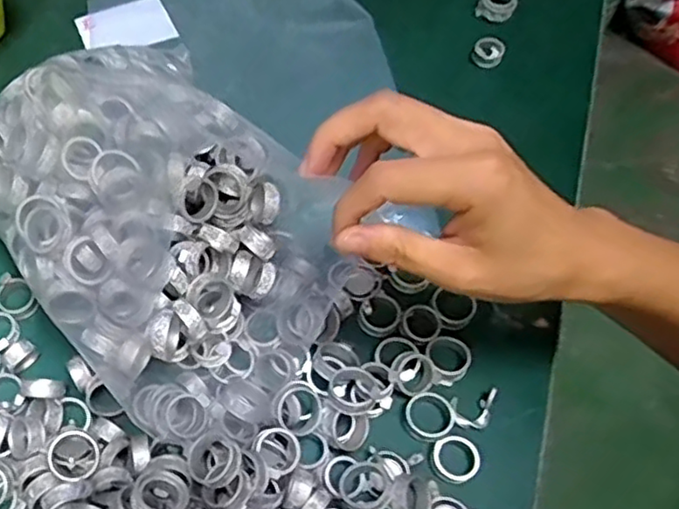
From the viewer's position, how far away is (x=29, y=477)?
1.022 ft

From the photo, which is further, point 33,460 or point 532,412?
point 532,412

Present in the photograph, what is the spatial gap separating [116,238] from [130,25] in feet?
0.90

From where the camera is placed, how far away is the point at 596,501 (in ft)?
3.91

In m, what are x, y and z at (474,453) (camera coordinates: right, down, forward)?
(0.072, 0.113, 0.366)

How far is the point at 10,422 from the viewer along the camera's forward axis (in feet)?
1.08

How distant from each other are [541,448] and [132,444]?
0.757 ft

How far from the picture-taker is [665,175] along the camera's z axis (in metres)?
1.46

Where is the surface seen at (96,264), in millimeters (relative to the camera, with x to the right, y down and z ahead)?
(-129, 6, 320)

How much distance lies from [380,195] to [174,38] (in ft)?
1.10

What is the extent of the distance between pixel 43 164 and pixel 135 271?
0.247ft

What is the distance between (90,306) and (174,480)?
10.2 centimetres

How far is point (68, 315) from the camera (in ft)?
1.06

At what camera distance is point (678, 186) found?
1.48 metres

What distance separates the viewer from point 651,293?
315 millimetres

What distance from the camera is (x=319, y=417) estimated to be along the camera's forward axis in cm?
35.8

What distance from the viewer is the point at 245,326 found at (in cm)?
38.3

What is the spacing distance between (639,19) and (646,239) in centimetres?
150.6

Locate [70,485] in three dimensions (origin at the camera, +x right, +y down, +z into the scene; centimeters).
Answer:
(-14.0, 12.1, 30.4)

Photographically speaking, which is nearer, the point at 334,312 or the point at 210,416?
the point at 210,416
